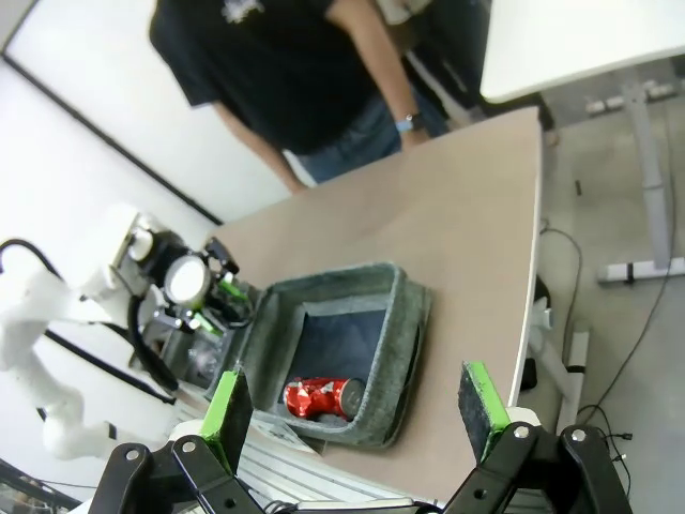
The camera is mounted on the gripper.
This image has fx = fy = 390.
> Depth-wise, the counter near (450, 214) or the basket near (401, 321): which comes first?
The basket
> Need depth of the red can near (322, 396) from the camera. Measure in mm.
Roughly 476 mm
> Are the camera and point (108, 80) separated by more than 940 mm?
Yep
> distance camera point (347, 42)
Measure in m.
Roughly 0.774 m
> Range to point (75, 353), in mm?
Roughly 1266 mm
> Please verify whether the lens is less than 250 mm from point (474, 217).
Nope
